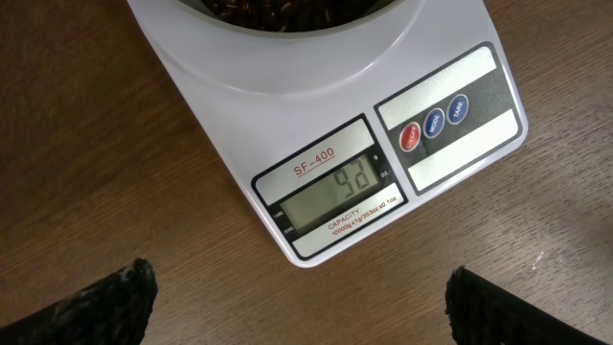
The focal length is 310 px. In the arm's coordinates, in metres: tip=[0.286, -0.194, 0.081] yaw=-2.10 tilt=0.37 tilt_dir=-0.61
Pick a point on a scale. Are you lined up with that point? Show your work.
Scale: pixel (329, 187)
Where the gripper would land: (301, 224)
Offset right in the picture ≈ 0.015 m
Offset up in the picture ≈ 0.020 m
Picture right, in the arm's axes = (cos(yaw), sin(yaw)) = (cos(-2.10), sin(-2.10)) = (-0.505, -0.863)
Picture up, in the arm's axes = (-sin(yaw), cos(yaw)) = (0.863, -0.505)
Move = offset right * picture right + offset up * picture up = 0.015 * (-0.505, -0.863) + 0.020 * (0.863, -0.505) = (0.010, -0.023) m
Goal = tip + move = (0.286, -0.194) + (0.010, -0.023) = (0.296, -0.217) m
Length of the move = sqrt(0.010^2 + (-0.023)^2) = 0.025 m
Lined up (within 0.02 m)? 0.025 >= 0.02, so no
